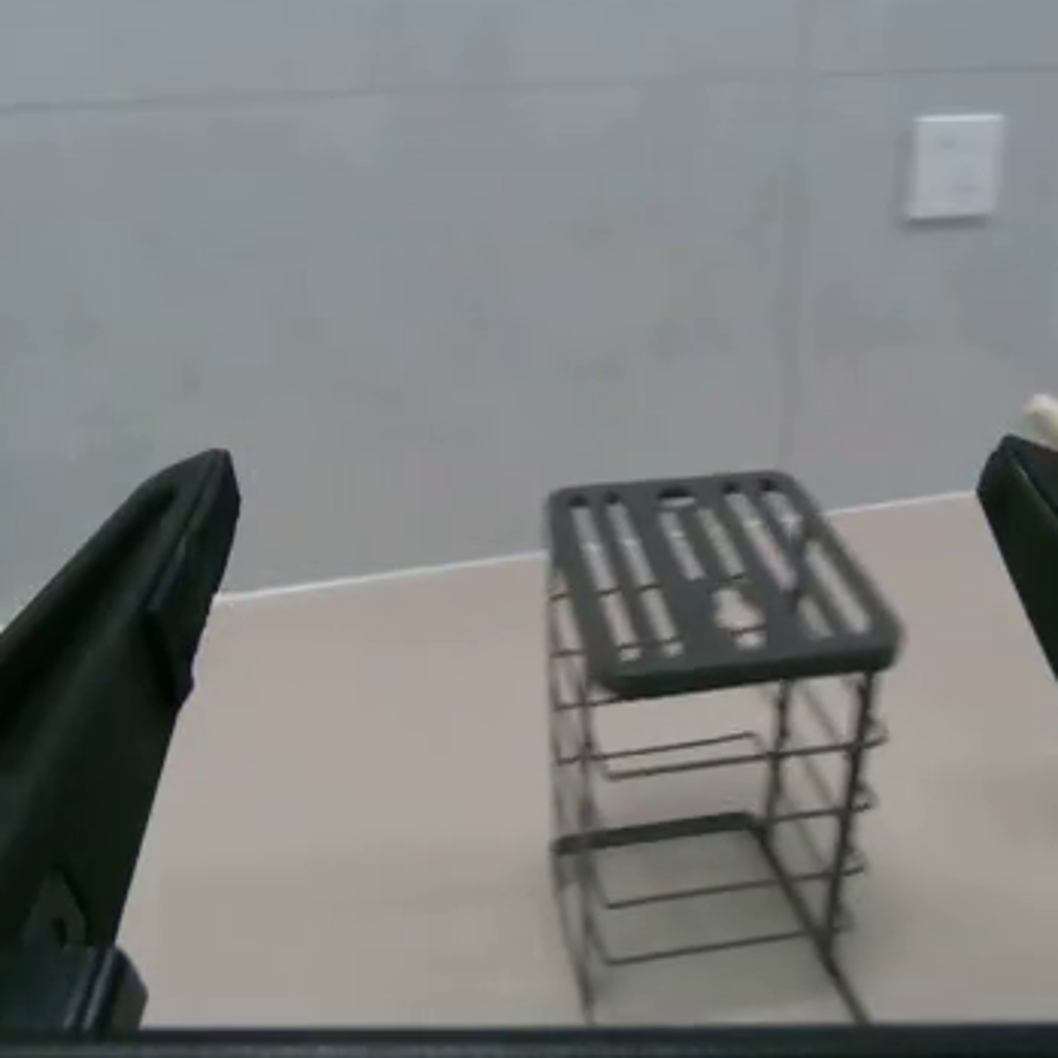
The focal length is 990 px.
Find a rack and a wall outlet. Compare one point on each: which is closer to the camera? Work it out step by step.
Rack: at (713, 598), depth ≈ 37.5 cm
Wall outlet: at (956, 140), depth ≈ 84.4 cm
Comparison: 37.5 < 84.4
Closer: rack
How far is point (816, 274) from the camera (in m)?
0.864
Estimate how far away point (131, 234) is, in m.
0.713
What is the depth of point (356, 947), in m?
0.486
